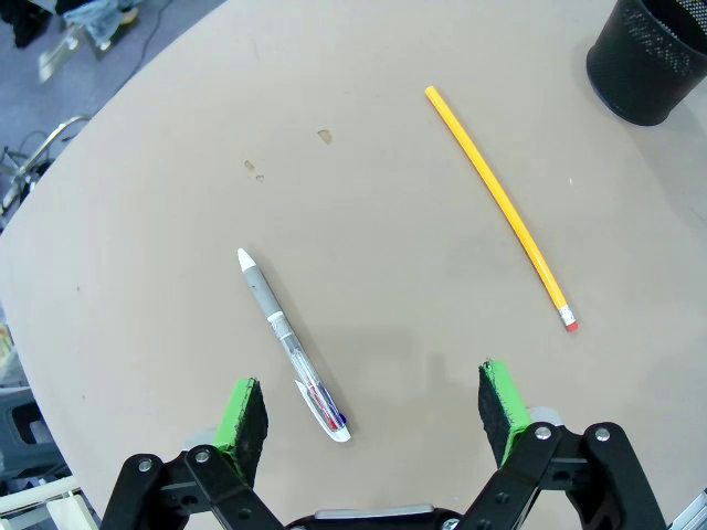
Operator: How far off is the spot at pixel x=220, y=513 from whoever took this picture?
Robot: 75 mm
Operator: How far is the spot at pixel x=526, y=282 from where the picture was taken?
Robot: 236 mm
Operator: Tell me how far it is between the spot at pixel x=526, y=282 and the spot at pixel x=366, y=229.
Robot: 108 mm
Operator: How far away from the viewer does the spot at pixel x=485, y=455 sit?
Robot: 228 mm
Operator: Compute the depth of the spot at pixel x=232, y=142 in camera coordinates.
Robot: 282 mm
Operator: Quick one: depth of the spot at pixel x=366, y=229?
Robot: 257 mm
